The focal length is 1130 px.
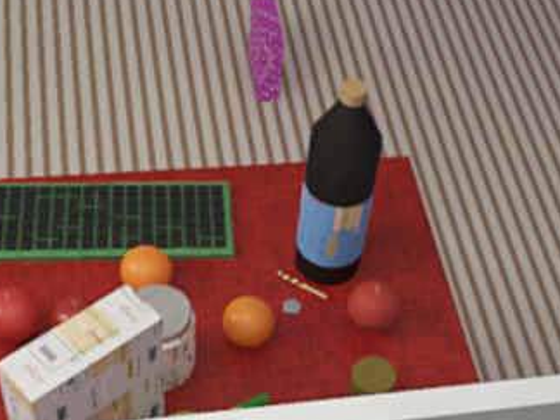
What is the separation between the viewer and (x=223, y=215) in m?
1.550

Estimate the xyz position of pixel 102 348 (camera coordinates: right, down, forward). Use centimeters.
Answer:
(-17.6, 13.8, 114.2)

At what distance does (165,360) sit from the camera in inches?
51.94

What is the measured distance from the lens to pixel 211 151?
2.814m

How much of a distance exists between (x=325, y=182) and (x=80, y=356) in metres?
0.382

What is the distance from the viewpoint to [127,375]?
1195mm

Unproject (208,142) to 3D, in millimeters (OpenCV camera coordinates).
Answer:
(-175, -165, 2833)

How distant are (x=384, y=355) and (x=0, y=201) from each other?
54.6cm

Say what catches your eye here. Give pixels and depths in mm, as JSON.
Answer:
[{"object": "bottle", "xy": [337, 189], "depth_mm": 1361}, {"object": "cylinder", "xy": [372, 377], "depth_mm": 1342}, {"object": "keyboard", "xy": [90, 222], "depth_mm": 1523}, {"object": "box", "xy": [89, 370], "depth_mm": 1135}]

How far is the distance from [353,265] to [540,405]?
0.775m

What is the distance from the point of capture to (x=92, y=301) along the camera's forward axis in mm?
1398

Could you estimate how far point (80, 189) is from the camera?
1.561 m

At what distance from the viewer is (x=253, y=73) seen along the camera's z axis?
9.741 feet

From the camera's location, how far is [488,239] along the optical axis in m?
2.685

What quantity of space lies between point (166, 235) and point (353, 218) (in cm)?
26.6
